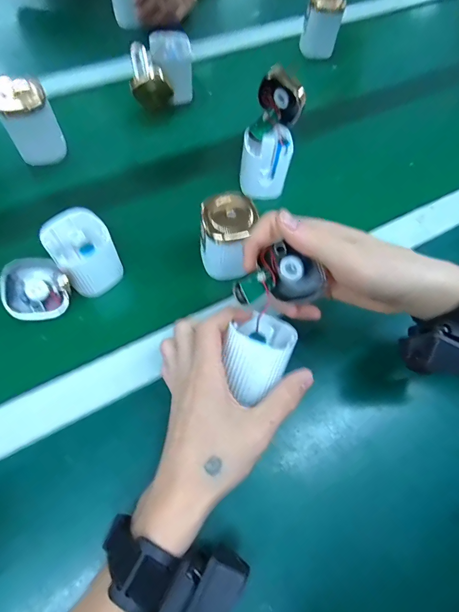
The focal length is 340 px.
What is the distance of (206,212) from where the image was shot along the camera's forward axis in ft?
1.063

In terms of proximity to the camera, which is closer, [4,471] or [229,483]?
[229,483]

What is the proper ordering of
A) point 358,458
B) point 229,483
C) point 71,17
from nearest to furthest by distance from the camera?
point 229,483
point 358,458
point 71,17

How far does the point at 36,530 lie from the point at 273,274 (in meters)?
0.276

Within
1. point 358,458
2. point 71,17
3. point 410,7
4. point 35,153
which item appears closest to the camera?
point 358,458

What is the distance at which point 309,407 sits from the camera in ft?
1.052

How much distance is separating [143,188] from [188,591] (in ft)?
1.375

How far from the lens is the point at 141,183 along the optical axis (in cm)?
45.3

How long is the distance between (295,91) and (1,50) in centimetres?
71.3

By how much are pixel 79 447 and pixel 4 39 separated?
0.871 m

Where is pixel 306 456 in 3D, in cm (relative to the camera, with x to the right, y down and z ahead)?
(6.8, 13.4, 30.3)

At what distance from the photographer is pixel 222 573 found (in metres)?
0.225

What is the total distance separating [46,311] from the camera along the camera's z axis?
0.323 meters

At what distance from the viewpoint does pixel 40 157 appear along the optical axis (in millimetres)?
422

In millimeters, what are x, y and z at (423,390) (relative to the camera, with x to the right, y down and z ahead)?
(190, 83, 334)

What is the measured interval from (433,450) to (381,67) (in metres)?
1.035

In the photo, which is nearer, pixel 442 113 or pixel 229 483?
pixel 229 483

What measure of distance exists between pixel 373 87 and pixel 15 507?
1210 millimetres

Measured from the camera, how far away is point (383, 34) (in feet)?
2.863

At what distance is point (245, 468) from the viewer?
0.227 m

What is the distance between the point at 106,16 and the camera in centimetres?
58.0

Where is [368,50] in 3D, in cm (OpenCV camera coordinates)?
(37.3, -68.6, 91.5)

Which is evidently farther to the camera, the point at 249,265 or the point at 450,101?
the point at 450,101
